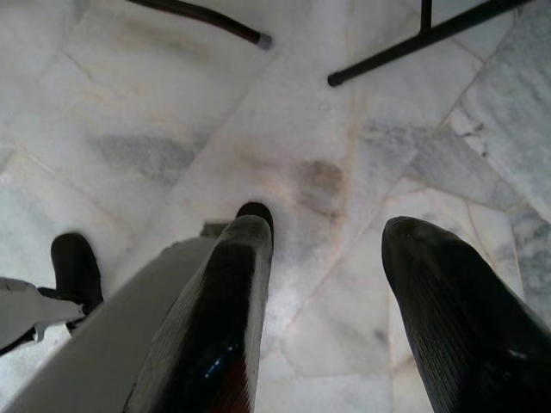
- I want to know how far the spot at (442,283) is from the camera.
- 2.6 inches
- distance camera the pale grey marble floor at (155,104)
- 24.9 inches
- Find the real distance, not the image one, between the spot at (277,289) and the pale grey marble floor at (155,104).
- 16.1 inches
- Along the viewing direction, how far away is the spot at (42,200)?
- 25.1 inches
- Compute the depth of the spot at (313,218) in camera coordinates.
- 25.1 inches
